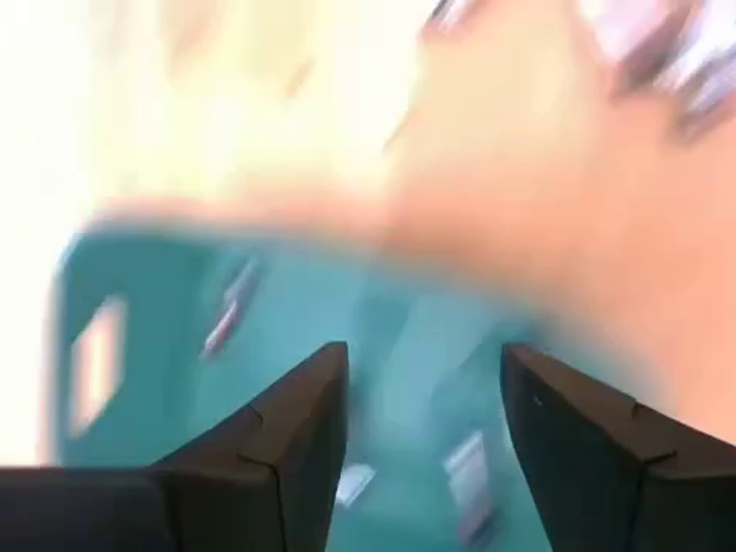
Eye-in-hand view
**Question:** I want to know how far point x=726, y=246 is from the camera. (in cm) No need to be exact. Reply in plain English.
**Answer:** Approximately 18 centimeters.

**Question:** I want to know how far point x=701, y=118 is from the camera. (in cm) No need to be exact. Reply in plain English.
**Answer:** Approximately 17 centimeters.

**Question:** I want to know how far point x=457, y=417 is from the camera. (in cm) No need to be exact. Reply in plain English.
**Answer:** Approximately 23 centimeters.

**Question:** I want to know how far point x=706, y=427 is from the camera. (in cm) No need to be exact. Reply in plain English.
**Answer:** Approximately 19 centimeters.

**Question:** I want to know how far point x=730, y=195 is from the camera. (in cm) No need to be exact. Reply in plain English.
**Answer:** Approximately 18 centimeters.

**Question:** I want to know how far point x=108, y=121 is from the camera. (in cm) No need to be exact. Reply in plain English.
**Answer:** Approximately 25 centimeters.

